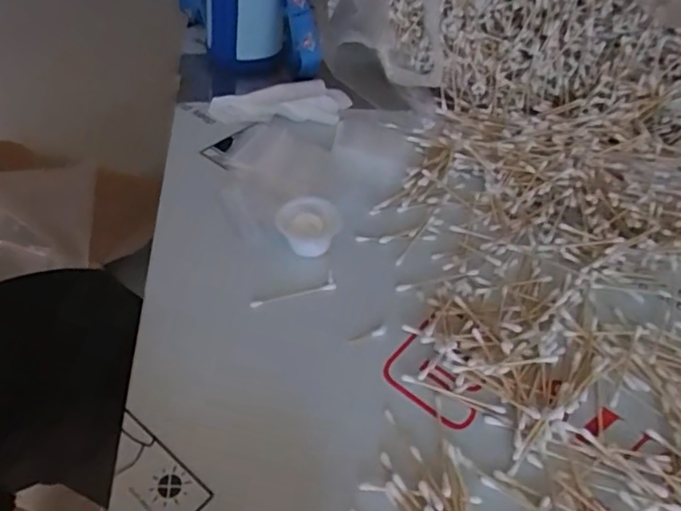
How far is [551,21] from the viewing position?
0.652 metres

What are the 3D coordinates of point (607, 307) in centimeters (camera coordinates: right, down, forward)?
(21.6, 4.2, 50.2)

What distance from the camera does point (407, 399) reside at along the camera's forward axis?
42.3 centimetres

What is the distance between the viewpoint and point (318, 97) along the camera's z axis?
637 millimetres

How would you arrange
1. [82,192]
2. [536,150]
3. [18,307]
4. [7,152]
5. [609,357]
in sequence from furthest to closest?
[7,152] → [82,192] → [536,150] → [609,357] → [18,307]

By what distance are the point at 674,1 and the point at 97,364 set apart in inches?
25.71

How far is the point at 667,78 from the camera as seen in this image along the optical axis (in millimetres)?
670

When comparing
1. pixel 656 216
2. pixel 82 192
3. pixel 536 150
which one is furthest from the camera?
pixel 82 192

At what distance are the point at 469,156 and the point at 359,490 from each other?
0.357m

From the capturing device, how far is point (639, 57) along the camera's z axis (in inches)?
26.78

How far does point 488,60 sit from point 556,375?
0.361 meters

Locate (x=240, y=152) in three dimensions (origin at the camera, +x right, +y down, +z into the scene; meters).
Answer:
(-0.098, -0.102, 0.585)

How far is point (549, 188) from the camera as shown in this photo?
0.587m

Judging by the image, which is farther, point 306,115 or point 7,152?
point 7,152

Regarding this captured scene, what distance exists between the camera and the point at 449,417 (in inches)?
16.47

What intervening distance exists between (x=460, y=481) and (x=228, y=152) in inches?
14.36

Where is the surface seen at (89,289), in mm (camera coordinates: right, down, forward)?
(-184, 25, 435)

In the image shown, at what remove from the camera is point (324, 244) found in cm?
49.8

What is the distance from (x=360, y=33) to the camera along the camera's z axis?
59.3 centimetres

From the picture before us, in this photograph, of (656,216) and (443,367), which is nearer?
(443,367)

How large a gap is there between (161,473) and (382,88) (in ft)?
1.636

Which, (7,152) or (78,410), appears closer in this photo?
(78,410)

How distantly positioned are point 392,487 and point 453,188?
309 millimetres
